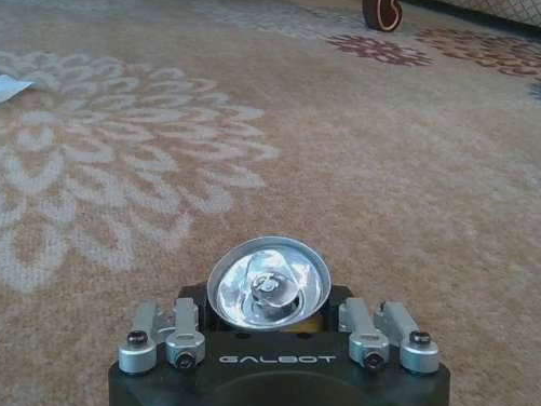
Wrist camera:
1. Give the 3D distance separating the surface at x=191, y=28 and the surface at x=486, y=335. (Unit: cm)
71.5
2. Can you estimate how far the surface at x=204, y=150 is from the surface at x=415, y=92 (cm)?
39.2
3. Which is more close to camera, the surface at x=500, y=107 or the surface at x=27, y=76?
surface at x=27, y=76
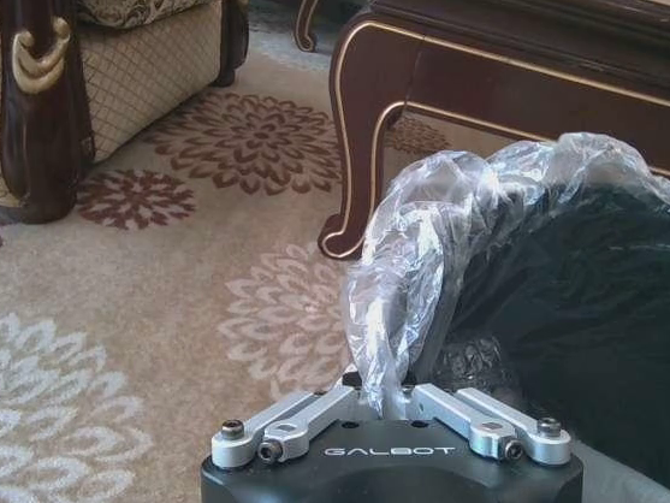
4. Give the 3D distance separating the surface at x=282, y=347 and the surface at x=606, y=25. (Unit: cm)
60.4
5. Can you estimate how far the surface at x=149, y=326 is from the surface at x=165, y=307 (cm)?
4.3
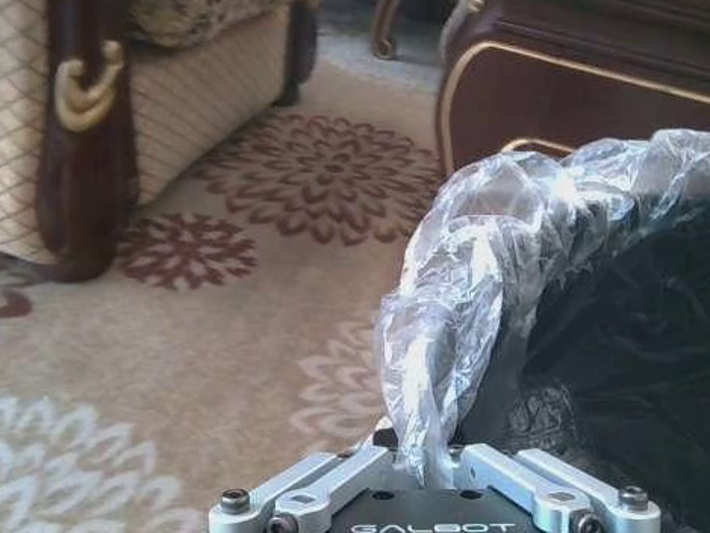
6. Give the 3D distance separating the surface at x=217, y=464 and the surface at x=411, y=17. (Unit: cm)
225.1
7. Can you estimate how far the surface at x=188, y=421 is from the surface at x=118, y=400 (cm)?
8.6
